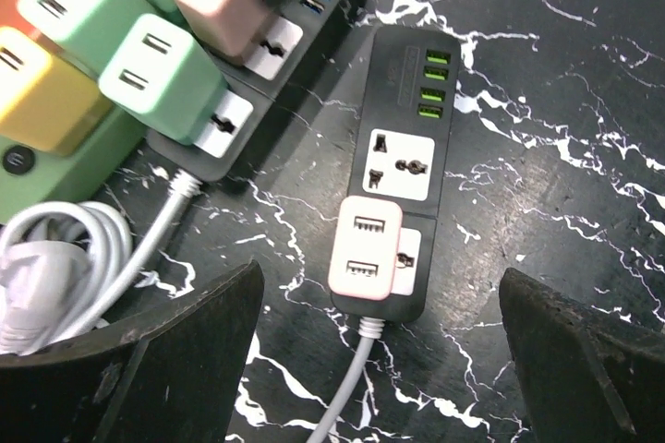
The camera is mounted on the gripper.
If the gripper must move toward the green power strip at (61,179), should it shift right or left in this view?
left
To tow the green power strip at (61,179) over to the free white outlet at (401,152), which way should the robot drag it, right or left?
right
